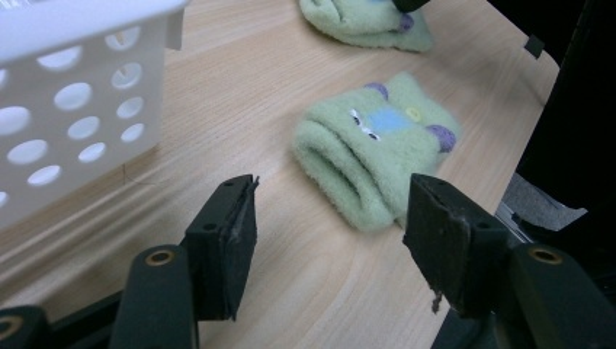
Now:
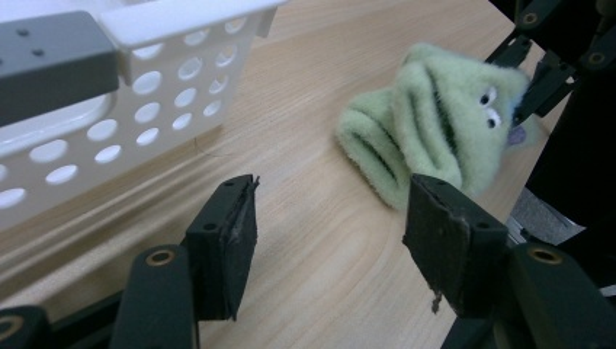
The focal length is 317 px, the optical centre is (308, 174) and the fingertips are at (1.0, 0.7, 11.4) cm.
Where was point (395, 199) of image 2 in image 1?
[359, 220]
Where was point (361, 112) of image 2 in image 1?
[317, 123]
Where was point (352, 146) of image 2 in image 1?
[309, 161]
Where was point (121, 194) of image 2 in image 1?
[31, 237]
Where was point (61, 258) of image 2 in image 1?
out of view
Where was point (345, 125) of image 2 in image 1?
[299, 139]
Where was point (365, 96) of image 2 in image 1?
[321, 104]
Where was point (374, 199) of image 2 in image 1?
[336, 220]
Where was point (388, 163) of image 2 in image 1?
[350, 179]
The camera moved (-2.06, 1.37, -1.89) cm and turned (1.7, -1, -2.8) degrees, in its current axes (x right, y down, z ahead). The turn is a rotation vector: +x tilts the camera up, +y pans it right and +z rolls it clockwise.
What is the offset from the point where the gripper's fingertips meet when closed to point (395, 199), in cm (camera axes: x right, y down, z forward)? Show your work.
Same point in image 1: (359, 220)
Lens distortion: small
With the camera's turn undone = (359, 220) rotated by (-1.7, 1, 2.8) degrees = (362, 232)
Disparity in x = 362 − 395 = -33 px
Pixels from centre = 362 − 308 = 54 px
Depth = (focal length × move right − pixels from centre × move ahead) ÷ disparity = (317 × (-2.06) − 54 × (-1.89)) ÷ (-33) = (-653.02 − (-102.06)) ÷ (-33) = -550.96 ÷ (-33) = 16.7 cm
Right of the camera = (x − centre x) × depth ÷ focal length = (395 − 308) × 16.7 ÷ 317 = 4.6 cm
Down from the camera = (y − centre y) × depth ÷ focal length = (199 − 174) × 16.7 ÷ 317 = 1.3 cm
From the fingertips = (right, down, depth) − fingertips = (4.6, 1.3, 16.7) − (1.0, 0.7, 11.4) = (3.6, 0.6, 5.3) cm
Between the fingers? no
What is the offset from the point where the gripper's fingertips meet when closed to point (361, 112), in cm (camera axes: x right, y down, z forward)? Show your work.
Same point in image 1: (317, 123)
Lens distortion: small
With the camera's turn undone = (317, 123) rotated by (-1.7, 1, 2.8) degrees = (325, 133)
Disparity in x = 325 − 361 = -36 px
Pixels from centre = 325 − 308 = 17 px
Depth = (focal length × move right − pixels from centre × move ahead) ÷ disparity = (317 × (-2.06) − 17 × (-1.89)) ÷ (-36) = (-653.02 − (-32.13)) ÷ (-36) = -620.89 ÷ (-36) = 17.2 cm
Right of the camera = (x − centre x) × depth ÷ focal length = (361 − 308) × 17.2 ÷ 317 = 2.9 cm
Down from the camera = (y − centre y) × depth ÷ focal length = (112 − 174) × 17.2 ÷ 317 = -3.4 cm
From the fingertips = (right, down, depth) − fingertips = (2.9, -3.4, 17.2) − (1.0, 0.7, 11.4) = (1.9, -4.1, 5.8) cm
Between the fingers? no
